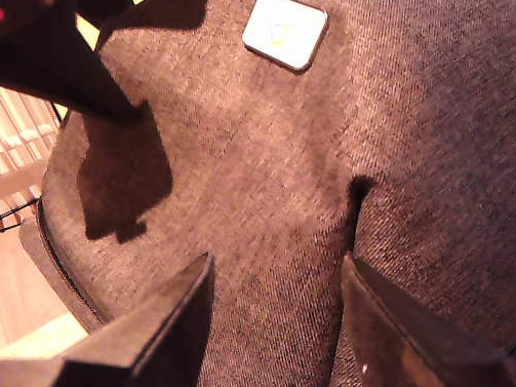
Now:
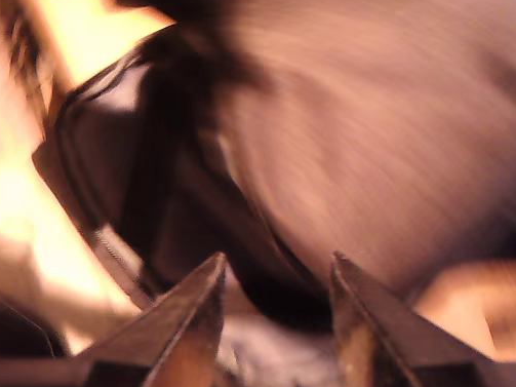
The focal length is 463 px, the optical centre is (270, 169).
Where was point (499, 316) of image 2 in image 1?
out of view
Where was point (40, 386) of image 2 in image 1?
on the gripper
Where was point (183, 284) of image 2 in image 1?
on the gripper
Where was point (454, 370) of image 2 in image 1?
on the gripper
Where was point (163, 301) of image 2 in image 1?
on the gripper
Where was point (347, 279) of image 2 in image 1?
on the gripper
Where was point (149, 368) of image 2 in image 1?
on the gripper
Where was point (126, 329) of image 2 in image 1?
on the gripper
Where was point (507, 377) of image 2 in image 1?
on the gripper
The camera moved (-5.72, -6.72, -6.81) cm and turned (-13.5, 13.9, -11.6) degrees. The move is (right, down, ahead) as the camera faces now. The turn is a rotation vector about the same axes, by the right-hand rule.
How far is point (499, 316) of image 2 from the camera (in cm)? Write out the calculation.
In image 1: out of view, so can't triangulate
Estimated depth ≈ 43.1 cm
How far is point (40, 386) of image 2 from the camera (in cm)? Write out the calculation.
In image 1: it moves with the camera, so can't triangulate
Estimated depth ≈ 5.3 cm
